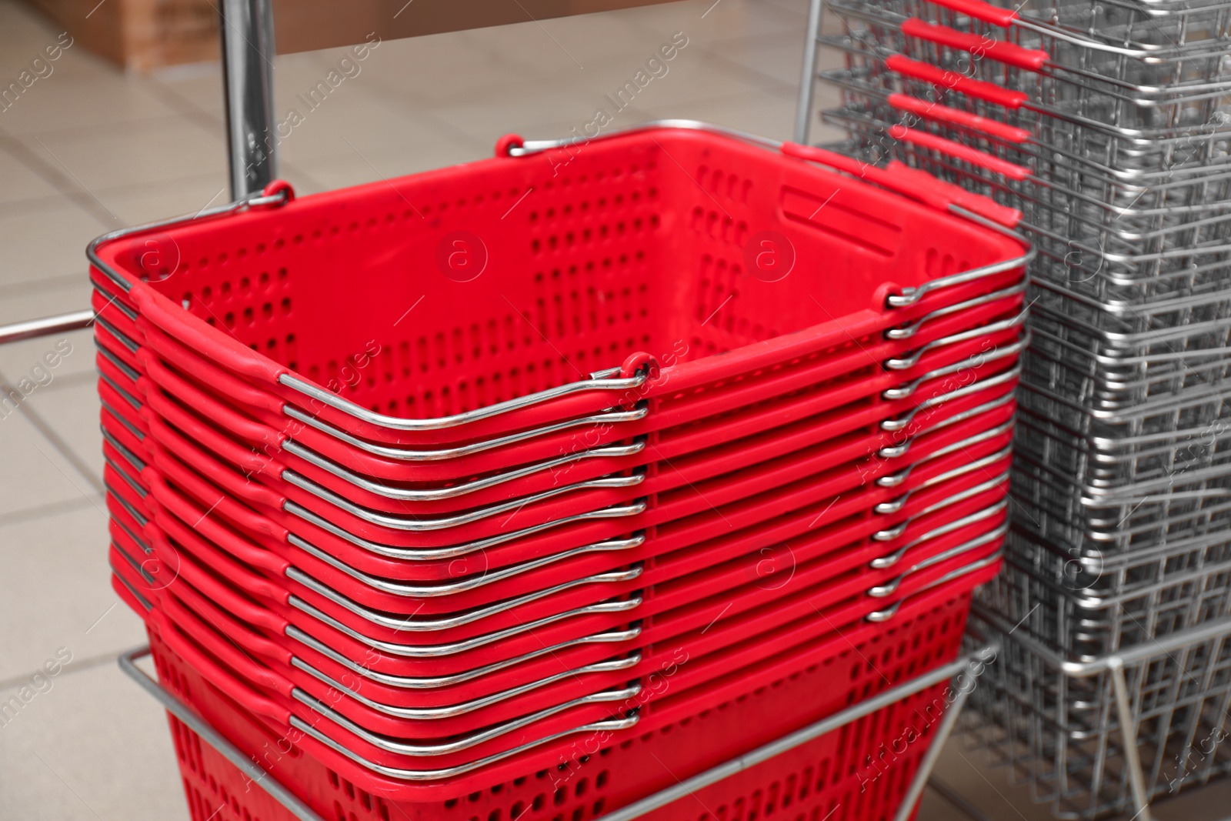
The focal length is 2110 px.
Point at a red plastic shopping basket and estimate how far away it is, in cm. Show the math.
Position in the image: (668, 739)
Opposite edges: (225, 782), (939, 702)
Apparent size = √((939 − 225)² + (782 − 702)²) = 718 px
True size ≈ 38.0 cm
Distance = focal length × true size ÷ apparent size = 2110 × 38.0 ÷ 718 = 111.7 cm
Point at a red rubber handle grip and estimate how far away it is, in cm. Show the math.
Position in the image: (878, 175)
Opposite edges: (782, 144), (953, 199)
Apparent size = √((953 − 782)² + (199 − 144)²) = 180 px
True size ≈ 10.5 cm
Distance = focal length × true size ÷ apparent size = 2110 × 10.5 ÷ 180 = 123.1 cm
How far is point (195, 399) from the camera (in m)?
1.033
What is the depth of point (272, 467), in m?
1.005
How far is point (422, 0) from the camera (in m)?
1.281
